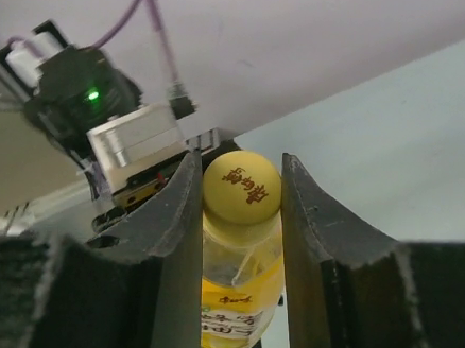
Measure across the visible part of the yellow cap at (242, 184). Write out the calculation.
True span ~ 2.3 cm
Edge pixels: (242, 151), (242, 224)
Apparent span = 224 - 151 = 73 px
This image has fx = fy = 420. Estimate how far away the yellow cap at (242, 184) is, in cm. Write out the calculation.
Distance from the camera = focal length * true span / apparent span = 420 * 2.3 / 73 = 13.2 cm
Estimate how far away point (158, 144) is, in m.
0.249
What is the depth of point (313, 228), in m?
0.080
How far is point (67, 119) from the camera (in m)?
0.296
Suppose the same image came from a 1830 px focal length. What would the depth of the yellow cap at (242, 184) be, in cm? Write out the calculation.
Distance from the camera = focal length * true span / apparent span = 1830 * 2.3 / 73 = 57.7 cm
